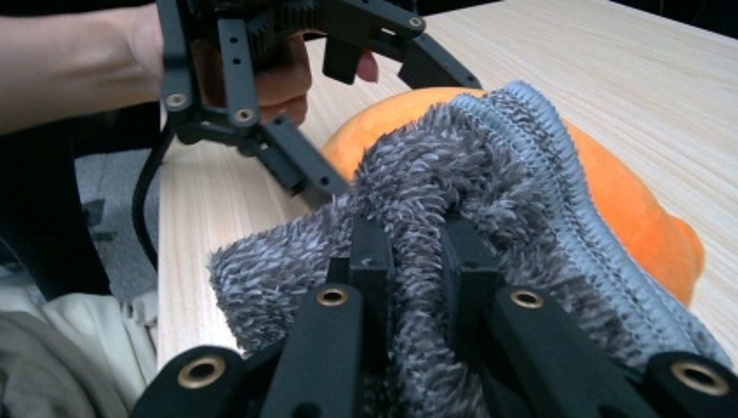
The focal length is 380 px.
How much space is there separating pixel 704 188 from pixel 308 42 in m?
0.429

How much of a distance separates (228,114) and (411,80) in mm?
89

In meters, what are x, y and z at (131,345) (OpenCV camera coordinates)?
(-0.189, 0.109, 0.300)

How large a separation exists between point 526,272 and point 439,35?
45.9cm

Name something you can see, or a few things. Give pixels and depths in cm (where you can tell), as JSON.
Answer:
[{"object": "orange form", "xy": [627, 209]}, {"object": "grey sock", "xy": [488, 164], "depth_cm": 8.7}]

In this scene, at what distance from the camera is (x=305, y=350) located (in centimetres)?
5.5

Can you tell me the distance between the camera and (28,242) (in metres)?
0.377

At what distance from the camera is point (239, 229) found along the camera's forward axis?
0.252 metres

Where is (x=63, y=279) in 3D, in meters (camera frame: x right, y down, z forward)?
(-0.332, 0.077, 0.408)

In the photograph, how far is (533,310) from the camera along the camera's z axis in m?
0.064

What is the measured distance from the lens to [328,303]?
6.6 centimetres

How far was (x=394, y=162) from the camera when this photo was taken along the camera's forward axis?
0.288ft

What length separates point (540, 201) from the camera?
0.277 feet

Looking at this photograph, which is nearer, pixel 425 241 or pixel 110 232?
pixel 425 241

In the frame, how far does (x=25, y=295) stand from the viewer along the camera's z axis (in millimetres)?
317

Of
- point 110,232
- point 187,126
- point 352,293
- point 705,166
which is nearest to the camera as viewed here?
point 352,293

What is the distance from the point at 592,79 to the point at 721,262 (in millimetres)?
227

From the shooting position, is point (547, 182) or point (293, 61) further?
point (293, 61)
